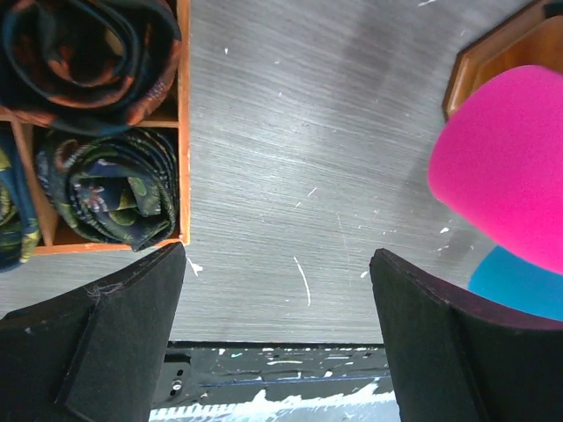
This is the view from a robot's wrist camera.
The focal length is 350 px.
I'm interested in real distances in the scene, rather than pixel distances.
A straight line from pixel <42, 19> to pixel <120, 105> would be 45 millimetres long.
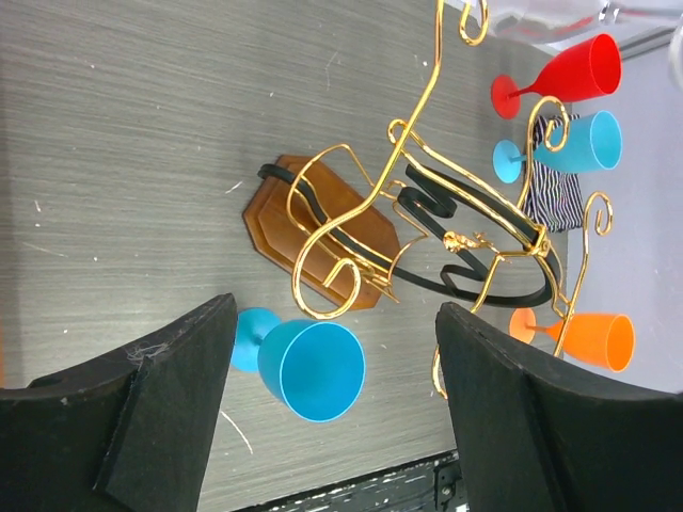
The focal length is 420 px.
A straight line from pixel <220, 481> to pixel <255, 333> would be 173 millimetres long.
